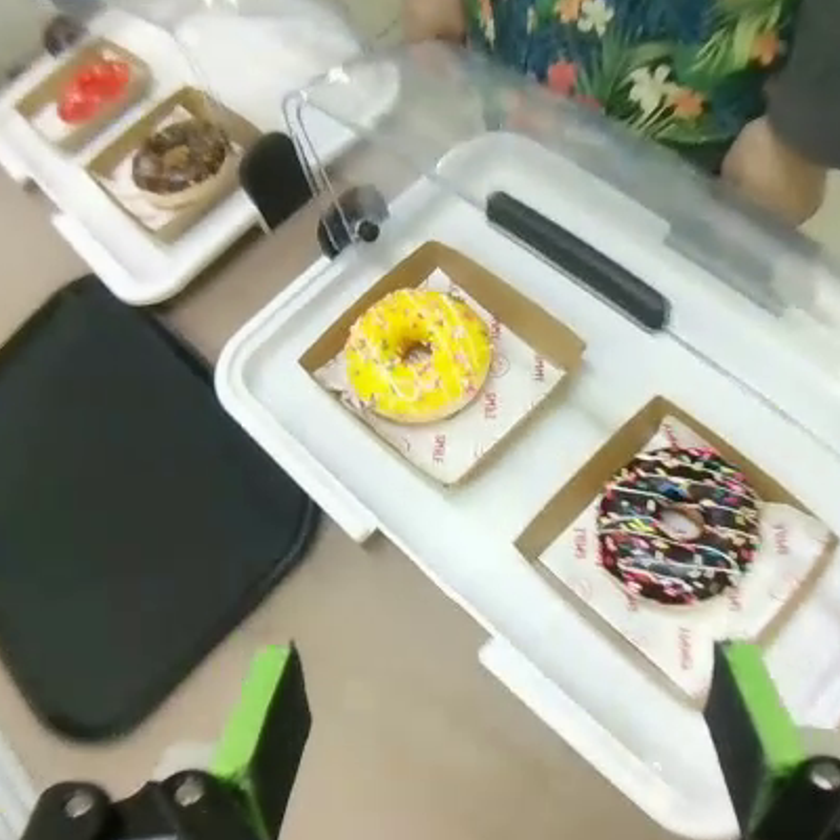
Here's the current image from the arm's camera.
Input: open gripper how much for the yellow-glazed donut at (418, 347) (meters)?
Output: 0.091
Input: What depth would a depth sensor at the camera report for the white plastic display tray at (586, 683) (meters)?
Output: 0.406
